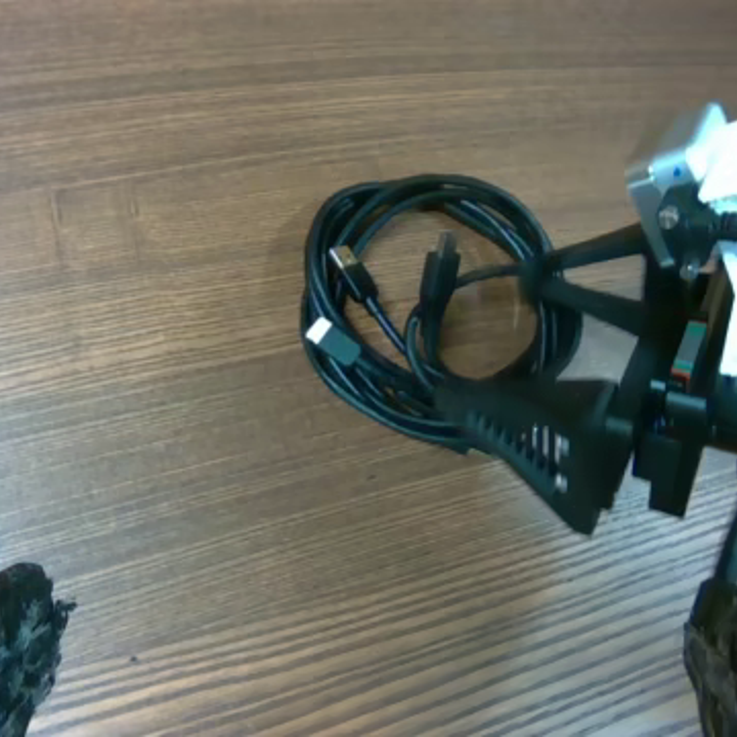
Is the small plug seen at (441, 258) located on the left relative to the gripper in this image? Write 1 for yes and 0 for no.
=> 0
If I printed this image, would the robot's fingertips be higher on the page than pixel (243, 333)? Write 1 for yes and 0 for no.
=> 0
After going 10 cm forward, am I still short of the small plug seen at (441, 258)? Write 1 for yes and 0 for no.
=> 1
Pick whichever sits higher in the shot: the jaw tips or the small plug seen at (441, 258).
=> the small plug seen at (441, 258)
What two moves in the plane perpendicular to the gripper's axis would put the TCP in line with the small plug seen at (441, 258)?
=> right by 3.3 cm / down by 3.0 cm
